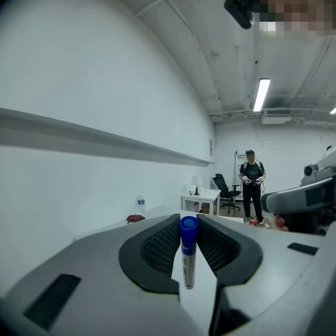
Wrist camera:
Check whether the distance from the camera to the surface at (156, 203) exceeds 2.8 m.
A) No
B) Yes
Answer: A
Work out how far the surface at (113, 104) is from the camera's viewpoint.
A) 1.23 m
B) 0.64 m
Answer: B
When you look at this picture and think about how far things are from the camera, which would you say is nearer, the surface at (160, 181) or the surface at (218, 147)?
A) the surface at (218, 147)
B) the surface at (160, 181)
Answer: B
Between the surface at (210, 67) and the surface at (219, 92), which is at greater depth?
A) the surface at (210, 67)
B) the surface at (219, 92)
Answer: B
